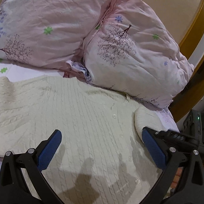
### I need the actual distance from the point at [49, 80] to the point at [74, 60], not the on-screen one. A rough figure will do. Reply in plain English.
12 cm

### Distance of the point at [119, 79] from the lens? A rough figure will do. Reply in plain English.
Somewhere near 29 cm.

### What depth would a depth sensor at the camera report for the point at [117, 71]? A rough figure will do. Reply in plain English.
The point at [117, 71] sits about 28 cm away.

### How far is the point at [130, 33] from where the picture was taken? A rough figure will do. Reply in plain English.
Estimated at 23 cm.

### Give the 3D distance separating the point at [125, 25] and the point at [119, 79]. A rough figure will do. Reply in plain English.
Around 17 cm.

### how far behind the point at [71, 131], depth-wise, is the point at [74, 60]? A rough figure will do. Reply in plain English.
13 cm, approximately.

